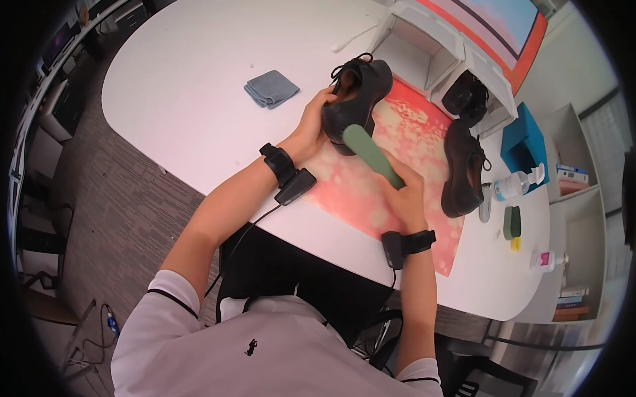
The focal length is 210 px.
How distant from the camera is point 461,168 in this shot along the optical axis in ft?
1.220

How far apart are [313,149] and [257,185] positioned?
11.7cm

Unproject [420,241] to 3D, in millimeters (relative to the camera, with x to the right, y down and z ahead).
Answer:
(178, 76, 324)

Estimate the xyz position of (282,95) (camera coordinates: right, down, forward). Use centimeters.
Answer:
(-7.8, -22.0, 39.8)

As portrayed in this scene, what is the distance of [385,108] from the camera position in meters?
0.446

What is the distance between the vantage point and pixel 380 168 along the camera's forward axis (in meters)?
0.316

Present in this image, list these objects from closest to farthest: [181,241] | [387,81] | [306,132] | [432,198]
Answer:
[181,241] → [306,132] → [387,81] → [432,198]

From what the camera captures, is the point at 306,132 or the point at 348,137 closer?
the point at 348,137

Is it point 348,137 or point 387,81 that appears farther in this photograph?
point 387,81

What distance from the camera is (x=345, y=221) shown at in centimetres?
36.3

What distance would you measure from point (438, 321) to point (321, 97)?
54.72 inches

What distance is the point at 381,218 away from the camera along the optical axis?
37.4 cm

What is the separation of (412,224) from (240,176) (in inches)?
11.55

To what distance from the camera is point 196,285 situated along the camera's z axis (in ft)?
0.681

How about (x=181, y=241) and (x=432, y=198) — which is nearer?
(x=181, y=241)

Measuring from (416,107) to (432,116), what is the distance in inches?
2.10

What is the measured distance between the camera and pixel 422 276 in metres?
0.313

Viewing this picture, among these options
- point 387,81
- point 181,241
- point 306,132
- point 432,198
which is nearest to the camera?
point 181,241

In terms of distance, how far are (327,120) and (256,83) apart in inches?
8.71

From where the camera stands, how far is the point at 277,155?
1.017 feet

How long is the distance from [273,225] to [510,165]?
80.1 centimetres

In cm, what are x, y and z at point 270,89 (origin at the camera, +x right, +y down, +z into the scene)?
(-10.5, -23.6, 39.3)

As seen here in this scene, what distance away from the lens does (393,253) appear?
34.3 cm
